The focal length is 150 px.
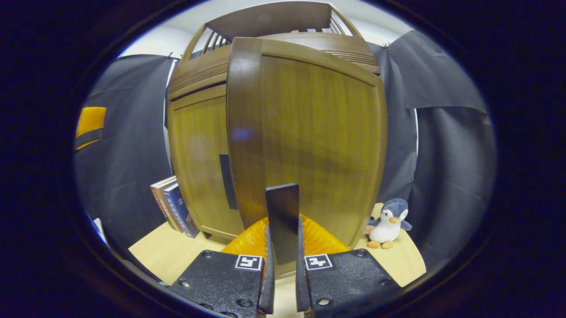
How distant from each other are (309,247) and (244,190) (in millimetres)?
82

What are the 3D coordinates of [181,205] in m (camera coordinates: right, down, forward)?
(-0.288, 0.138, 0.306)

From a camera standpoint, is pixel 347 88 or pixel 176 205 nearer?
pixel 347 88

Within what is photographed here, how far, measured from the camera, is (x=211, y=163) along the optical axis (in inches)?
8.70

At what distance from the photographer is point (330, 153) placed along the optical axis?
15.7cm

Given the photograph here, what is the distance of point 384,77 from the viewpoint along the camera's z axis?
0.540 metres

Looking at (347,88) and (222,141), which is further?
(222,141)

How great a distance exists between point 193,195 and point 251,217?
0.667ft

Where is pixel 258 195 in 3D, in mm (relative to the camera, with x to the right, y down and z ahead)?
(-26, 38, 135)

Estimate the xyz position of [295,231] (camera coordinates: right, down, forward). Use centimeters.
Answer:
(1.0, 7.1, 11.5)

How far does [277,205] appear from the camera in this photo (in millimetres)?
108

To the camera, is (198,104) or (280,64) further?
(198,104)

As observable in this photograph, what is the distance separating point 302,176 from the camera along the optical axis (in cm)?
15.3

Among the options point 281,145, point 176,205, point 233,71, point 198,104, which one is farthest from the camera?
point 176,205

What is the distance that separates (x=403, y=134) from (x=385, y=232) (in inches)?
25.42

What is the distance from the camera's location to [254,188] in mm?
133

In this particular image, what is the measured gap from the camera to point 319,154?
0.501 ft

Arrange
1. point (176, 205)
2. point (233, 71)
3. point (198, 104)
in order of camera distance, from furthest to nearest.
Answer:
1. point (176, 205)
2. point (198, 104)
3. point (233, 71)

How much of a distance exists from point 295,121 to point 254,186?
82mm

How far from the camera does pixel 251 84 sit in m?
0.106

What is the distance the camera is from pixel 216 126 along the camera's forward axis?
20.1cm

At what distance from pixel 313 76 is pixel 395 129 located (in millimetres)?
789

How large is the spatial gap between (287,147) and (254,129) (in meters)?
0.039
